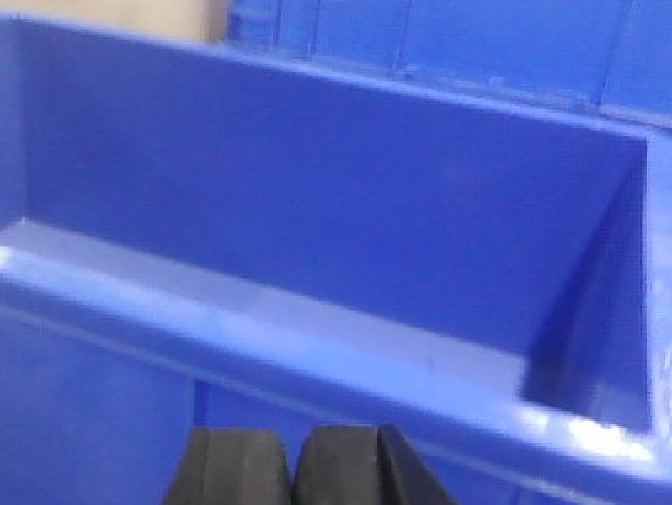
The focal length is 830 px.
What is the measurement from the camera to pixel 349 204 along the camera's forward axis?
57.3 centimetres

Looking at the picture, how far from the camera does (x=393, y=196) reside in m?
0.56

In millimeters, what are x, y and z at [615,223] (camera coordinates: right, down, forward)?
(164, -17, 502)

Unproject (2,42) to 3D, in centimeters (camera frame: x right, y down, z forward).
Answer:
(-24.0, -15.1, 59.4)

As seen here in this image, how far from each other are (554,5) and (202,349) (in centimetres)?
41.5

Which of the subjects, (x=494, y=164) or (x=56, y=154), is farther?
(x=56, y=154)

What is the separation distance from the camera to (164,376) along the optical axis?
0.769 ft

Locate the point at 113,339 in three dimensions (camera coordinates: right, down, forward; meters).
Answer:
(-0.063, 0.025, 0.231)

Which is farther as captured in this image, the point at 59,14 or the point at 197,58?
the point at 59,14

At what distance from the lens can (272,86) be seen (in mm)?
562

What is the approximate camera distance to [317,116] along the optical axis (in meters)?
0.56

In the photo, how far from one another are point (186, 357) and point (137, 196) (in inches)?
16.63

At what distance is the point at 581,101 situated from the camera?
0.56 metres

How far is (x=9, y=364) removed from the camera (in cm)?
25.9

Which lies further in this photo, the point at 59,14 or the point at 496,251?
the point at 59,14

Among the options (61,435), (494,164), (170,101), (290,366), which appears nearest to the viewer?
(290,366)

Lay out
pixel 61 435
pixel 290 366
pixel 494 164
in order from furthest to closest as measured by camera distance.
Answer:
pixel 494 164
pixel 61 435
pixel 290 366

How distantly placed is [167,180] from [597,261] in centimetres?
30.4

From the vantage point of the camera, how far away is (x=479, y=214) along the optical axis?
0.55 metres

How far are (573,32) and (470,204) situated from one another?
12.8 centimetres

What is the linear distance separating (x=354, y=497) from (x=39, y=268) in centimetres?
18.9

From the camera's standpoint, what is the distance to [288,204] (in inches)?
23.14

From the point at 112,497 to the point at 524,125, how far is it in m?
0.35
